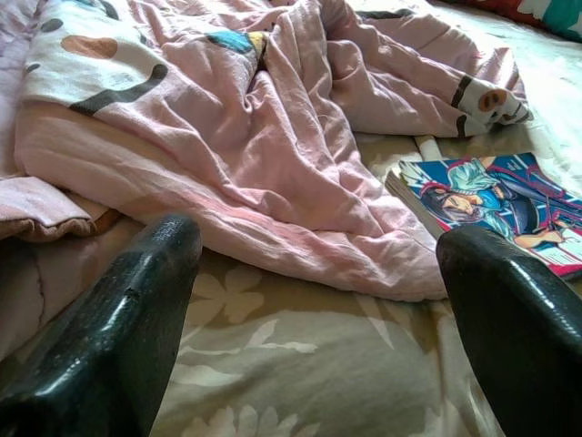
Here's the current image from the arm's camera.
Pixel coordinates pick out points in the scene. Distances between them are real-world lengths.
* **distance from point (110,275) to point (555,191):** 443 millimeters
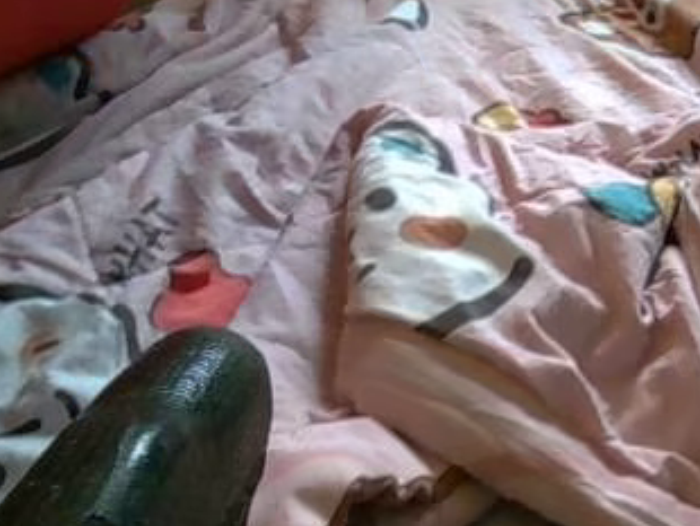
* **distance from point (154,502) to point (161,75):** 688 millimeters
